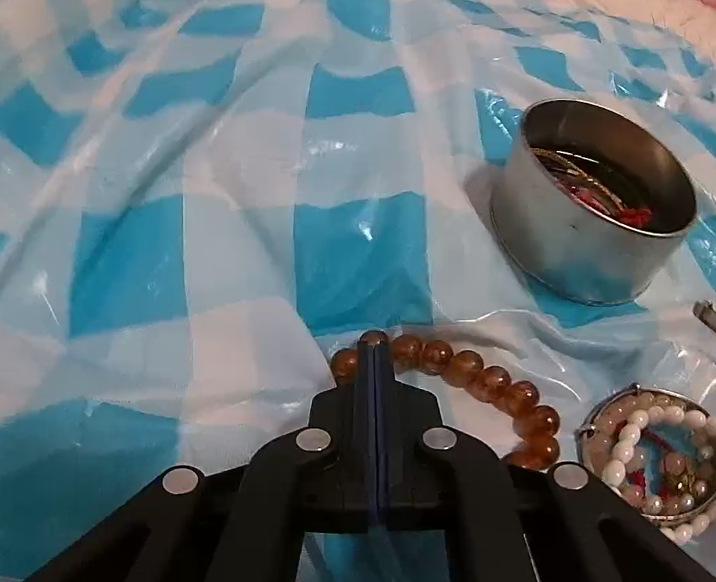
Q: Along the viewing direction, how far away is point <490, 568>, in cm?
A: 5.2 centimetres.
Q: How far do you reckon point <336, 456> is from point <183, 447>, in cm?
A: 4.8 centimetres.
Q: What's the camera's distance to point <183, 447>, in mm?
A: 104 millimetres.
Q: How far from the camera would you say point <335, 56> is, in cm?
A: 22.8 centimetres.
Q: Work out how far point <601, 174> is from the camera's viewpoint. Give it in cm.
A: 20.5 centimetres.
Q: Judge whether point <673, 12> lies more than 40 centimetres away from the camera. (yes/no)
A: Yes.
